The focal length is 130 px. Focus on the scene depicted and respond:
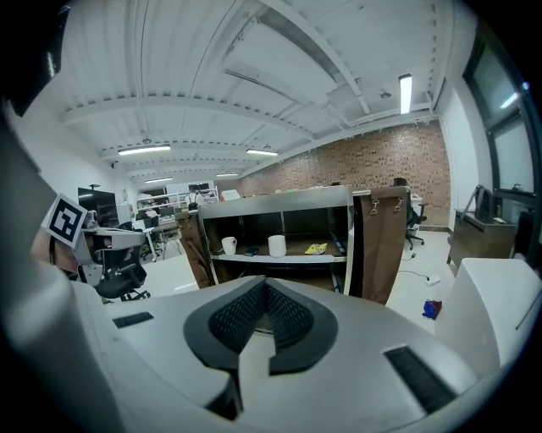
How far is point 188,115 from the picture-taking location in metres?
1.804

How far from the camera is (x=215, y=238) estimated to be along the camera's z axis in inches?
29.75

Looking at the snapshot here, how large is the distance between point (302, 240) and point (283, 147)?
4.329m

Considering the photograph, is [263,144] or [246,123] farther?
[263,144]

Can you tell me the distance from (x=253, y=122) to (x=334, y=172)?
2593mm

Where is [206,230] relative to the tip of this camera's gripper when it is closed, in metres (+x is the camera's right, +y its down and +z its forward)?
(-0.357, 0.031, 0.579)

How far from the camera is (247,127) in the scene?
9.020 feet

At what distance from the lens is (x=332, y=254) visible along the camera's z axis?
21.58 inches

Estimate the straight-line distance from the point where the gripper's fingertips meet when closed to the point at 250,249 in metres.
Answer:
0.614

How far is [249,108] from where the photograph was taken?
2081mm

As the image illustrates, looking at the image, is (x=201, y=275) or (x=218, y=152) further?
(x=218, y=152)

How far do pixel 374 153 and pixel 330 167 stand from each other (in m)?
1.282

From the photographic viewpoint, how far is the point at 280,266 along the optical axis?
41.26 inches

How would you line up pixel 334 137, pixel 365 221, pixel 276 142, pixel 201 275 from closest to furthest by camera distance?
pixel 365 221 → pixel 201 275 → pixel 334 137 → pixel 276 142

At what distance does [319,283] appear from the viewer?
78.4cm

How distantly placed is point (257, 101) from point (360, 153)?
281.8cm

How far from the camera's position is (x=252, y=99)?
5.978ft

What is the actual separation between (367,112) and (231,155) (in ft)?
14.275

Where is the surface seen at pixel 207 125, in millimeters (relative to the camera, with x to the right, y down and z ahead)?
(-1371, -2009, 2326)

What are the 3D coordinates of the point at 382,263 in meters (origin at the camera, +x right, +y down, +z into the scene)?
(0.538, 0.228, 0.474)

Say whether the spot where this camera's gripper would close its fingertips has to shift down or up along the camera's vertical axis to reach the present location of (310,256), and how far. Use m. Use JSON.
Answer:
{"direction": "down", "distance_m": 0.136}

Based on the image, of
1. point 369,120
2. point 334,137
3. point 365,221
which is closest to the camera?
point 365,221

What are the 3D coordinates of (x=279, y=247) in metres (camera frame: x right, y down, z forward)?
(0.048, 0.149, 0.593)

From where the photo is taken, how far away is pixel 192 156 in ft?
12.277

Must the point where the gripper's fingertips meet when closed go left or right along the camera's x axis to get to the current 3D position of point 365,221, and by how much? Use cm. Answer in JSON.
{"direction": "right", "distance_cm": 41.0}

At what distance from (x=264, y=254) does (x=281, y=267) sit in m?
0.475

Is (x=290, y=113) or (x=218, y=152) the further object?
(x=218, y=152)
